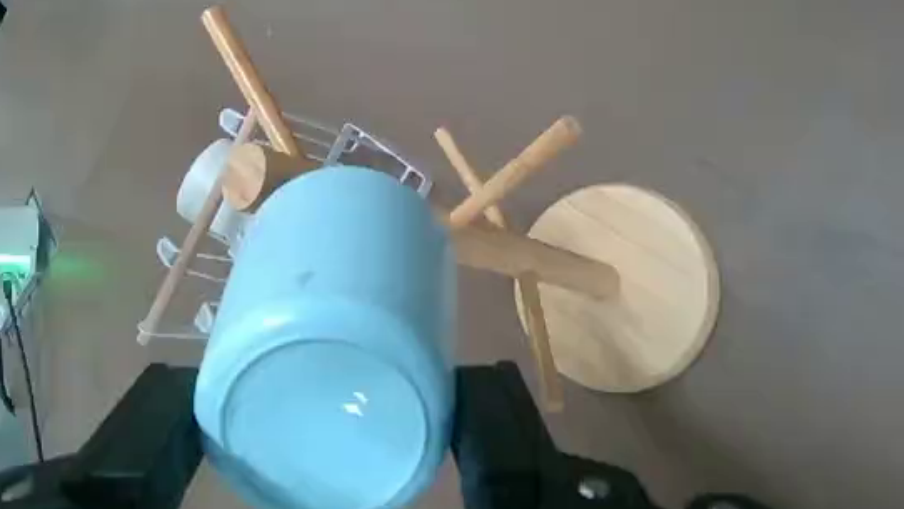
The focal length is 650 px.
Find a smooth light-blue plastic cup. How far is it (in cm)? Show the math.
Location: (327, 381)
Opposite edges: (207, 344), (452, 350)
Size in the image = sqrt((452 - 207)^2 + (350 - 344)^2) = 245 px
Actual size: about 4.7 cm
Depth = focal length * actual size / size in the image = 650 * 4.7 / 245 = 12.5 cm
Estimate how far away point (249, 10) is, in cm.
87.6
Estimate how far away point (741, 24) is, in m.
0.455
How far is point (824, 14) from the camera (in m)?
0.422
